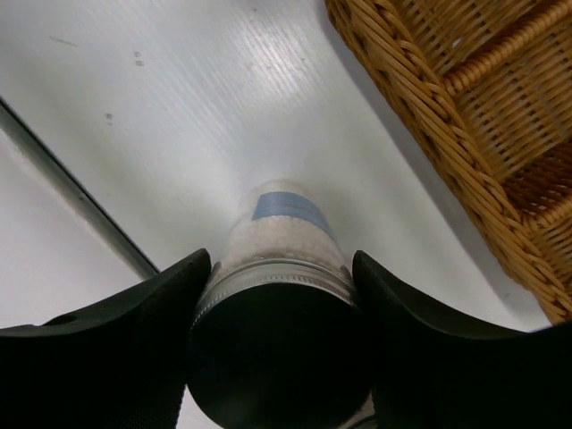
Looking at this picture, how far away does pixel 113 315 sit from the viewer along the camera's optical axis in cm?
8.0

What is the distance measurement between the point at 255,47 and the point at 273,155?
6.6 cm

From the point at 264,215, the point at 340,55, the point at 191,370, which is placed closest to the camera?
the point at 191,370

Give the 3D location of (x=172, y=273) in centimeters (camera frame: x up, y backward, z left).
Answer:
(-2.0, -11.4, 3.9)

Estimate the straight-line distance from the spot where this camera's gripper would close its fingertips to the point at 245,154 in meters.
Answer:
0.103

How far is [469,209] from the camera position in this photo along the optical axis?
0.719 feet

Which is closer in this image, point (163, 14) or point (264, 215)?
point (264, 215)

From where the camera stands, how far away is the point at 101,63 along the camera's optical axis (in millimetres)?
213

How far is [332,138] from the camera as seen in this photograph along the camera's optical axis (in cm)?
23.0

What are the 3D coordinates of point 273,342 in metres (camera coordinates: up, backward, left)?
(-0.037, -0.100, 0.006)

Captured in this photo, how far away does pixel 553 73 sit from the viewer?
0.217m

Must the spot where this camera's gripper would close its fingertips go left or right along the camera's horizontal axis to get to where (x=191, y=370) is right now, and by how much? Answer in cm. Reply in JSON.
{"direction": "left", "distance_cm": 2.4}

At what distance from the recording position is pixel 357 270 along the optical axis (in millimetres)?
133

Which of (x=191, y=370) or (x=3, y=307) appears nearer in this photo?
(x=191, y=370)

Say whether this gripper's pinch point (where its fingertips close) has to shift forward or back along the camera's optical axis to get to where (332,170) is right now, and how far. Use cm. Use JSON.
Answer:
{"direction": "forward", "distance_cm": 8.7}

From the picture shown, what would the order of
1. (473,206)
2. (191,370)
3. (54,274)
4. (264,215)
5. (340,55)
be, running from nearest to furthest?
1. (191,370)
2. (264,215)
3. (473,206)
4. (340,55)
5. (54,274)

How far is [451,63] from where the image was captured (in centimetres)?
21.3

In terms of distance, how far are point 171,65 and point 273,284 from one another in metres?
0.175

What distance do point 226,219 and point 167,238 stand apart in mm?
44

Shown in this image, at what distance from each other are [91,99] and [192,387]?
195mm

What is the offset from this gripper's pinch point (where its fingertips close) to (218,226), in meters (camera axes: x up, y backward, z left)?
(0.009, -0.094, 0.046)

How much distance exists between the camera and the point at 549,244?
24.5 cm

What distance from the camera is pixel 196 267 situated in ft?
0.426

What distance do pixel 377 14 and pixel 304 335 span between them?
5.48 inches

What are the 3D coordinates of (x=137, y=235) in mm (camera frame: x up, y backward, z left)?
(-16, -243, 109)

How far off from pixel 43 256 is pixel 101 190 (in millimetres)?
64

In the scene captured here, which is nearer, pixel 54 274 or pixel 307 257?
pixel 307 257
